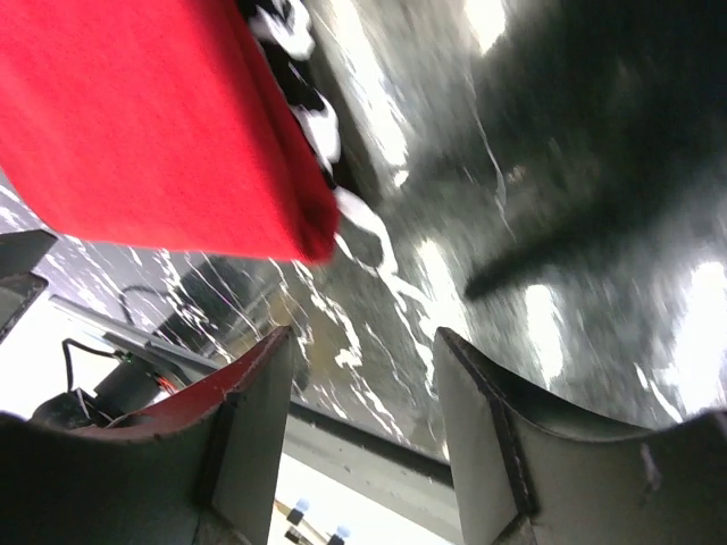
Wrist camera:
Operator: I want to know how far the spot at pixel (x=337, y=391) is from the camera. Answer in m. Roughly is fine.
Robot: 0.27 m
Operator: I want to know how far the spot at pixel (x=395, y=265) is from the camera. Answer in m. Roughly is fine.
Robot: 0.15 m
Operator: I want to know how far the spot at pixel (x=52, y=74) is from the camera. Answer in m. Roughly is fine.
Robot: 0.15 m
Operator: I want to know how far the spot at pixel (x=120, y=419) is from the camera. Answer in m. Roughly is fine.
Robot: 0.08 m
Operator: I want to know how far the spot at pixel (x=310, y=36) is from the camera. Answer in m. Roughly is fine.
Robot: 0.11 m
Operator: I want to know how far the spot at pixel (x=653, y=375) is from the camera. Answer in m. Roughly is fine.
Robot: 0.12 m
